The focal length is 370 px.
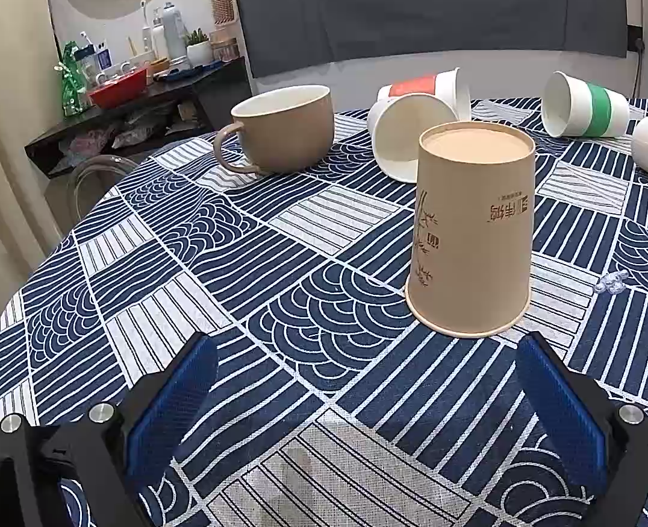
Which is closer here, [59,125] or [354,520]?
[354,520]

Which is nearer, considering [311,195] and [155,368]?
[155,368]

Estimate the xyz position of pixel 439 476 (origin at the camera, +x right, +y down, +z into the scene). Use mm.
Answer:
(41, 82, 120)

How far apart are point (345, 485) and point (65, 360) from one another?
19.5cm

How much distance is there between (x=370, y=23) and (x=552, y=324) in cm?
93.2

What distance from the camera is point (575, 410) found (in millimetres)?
68

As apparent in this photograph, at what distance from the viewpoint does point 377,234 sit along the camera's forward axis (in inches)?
9.83

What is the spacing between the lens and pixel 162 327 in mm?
212

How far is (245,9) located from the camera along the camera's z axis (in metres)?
0.833

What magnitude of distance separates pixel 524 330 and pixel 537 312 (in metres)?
0.015

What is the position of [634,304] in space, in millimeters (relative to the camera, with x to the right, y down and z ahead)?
(169, 27, 152)

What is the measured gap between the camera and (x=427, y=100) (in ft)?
0.864

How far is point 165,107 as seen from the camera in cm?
81.8

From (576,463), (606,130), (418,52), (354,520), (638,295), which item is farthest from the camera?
(418,52)

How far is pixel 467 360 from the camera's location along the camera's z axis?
0.521 feet

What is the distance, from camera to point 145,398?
79 mm

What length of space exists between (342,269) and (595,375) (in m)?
0.155
